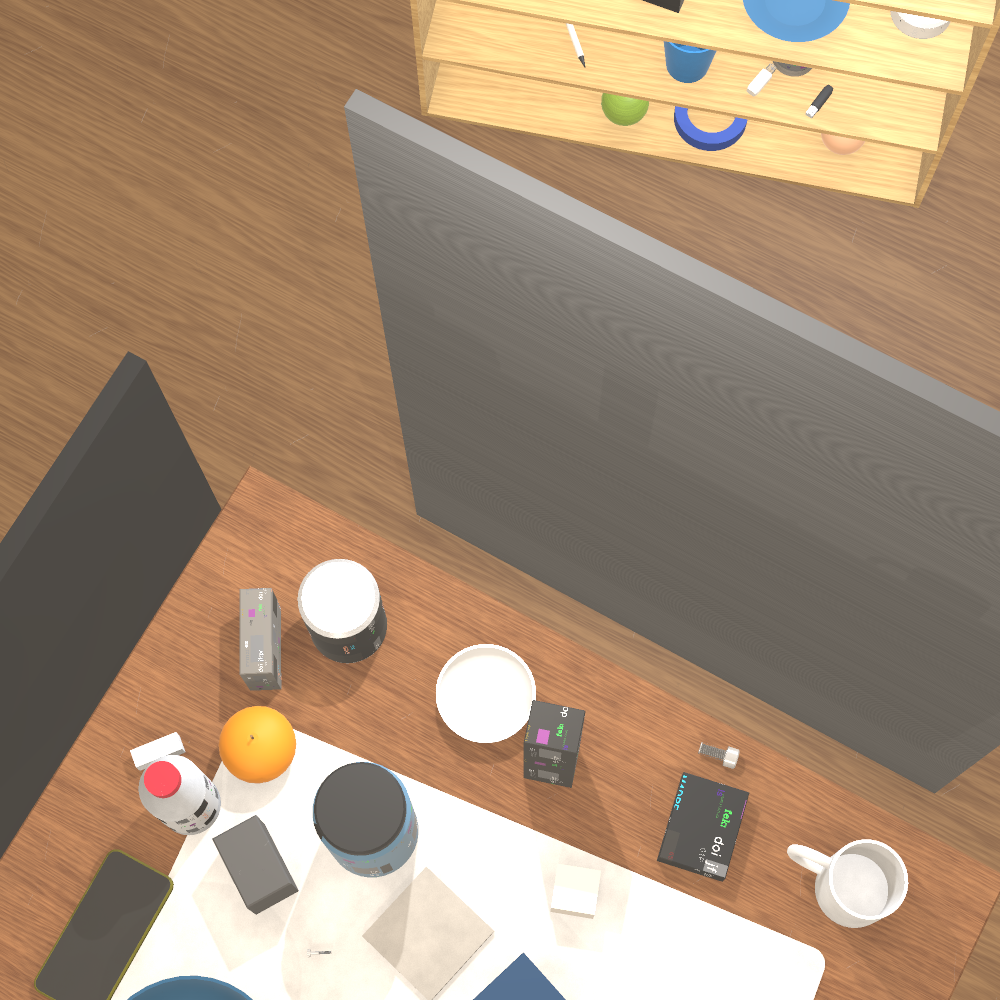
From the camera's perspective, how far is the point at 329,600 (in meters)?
1.71

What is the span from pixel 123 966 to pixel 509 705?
42.2cm

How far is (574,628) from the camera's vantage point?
2732 mm

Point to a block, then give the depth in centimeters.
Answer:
(255,865), 168.3 centimeters

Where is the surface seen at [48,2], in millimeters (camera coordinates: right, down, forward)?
(-724, -798, 3052)

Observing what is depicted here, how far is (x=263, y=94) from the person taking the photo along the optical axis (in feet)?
9.83

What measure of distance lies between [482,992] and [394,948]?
0.307ft

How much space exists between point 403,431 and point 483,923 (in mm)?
863

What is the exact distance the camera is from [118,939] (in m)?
1.72

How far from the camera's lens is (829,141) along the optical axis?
2901 millimetres

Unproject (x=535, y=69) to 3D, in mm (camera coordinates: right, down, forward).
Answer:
(52, -634, 2803)

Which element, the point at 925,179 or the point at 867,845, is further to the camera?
the point at 925,179

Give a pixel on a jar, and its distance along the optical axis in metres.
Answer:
(366, 819), 1.606 metres

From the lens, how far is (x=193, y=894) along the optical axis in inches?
68.48

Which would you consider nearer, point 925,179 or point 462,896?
point 462,896

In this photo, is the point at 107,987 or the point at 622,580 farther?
the point at 622,580

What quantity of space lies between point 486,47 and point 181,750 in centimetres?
140.9

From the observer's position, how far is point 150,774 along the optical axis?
162.2 centimetres

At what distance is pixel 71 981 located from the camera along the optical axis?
5.608ft
